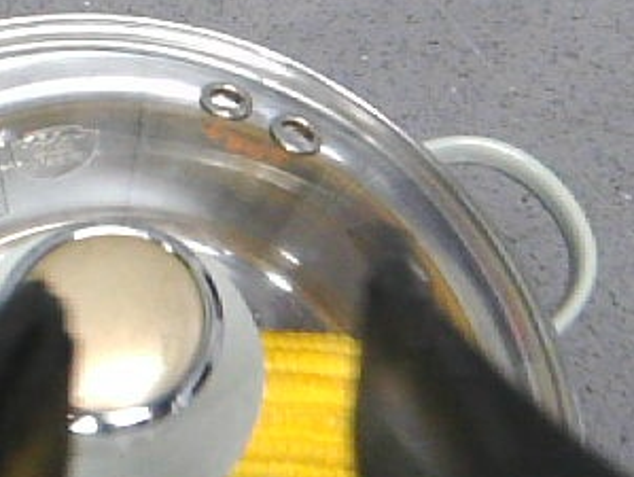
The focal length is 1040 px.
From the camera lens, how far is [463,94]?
49.5cm

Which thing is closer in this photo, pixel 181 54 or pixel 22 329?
pixel 22 329

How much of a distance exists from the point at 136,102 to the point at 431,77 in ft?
0.722

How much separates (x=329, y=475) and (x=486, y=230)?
0.085 meters

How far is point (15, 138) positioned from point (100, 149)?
0.089 ft

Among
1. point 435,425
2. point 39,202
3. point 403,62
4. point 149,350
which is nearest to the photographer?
point 435,425

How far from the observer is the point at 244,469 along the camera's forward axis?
31.5 cm

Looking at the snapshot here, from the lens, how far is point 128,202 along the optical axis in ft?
1.124

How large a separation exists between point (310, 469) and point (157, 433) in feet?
0.387

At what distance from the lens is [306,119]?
12.15 inches

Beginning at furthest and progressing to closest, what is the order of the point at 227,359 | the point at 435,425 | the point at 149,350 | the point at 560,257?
the point at 560,257 → the point at 227,359 → the point at 149,350 → the point at 435,425

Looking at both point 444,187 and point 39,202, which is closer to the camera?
point 444,187

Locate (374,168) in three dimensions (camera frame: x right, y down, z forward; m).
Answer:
(0.017, -0.021, 0.308)

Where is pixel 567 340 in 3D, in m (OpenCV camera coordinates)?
(0.102, 0.041, 0.443)

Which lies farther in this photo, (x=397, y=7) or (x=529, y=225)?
(x=397, y=7)

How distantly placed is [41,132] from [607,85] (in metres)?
0.302

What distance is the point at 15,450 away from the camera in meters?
0.101

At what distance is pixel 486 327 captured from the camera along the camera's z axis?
0.295 metres

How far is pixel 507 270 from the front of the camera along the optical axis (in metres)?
0.296

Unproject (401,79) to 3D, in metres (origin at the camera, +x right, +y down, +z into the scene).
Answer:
(0.040, -0.075, 0.493)

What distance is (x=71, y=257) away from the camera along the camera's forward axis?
210 mm

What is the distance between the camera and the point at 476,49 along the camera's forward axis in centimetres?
50.9

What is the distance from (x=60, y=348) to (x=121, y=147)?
0.215 metres
